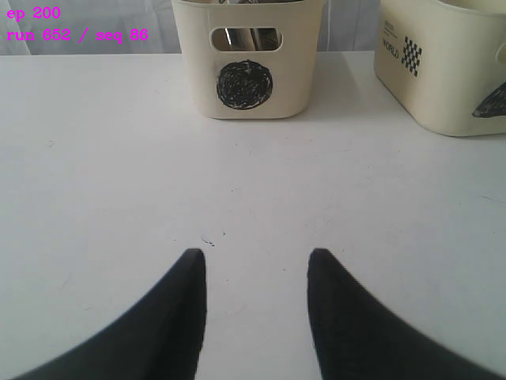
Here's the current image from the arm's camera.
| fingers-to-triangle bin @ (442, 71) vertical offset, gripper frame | 1.0 inches up |
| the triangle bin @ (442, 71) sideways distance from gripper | 7.9 inches to the right |
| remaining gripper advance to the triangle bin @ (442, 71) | 12.8 inches |
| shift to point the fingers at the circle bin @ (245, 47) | 0.4 inches to the left and 1.9 inches up |
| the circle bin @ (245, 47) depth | 17.5 inches |
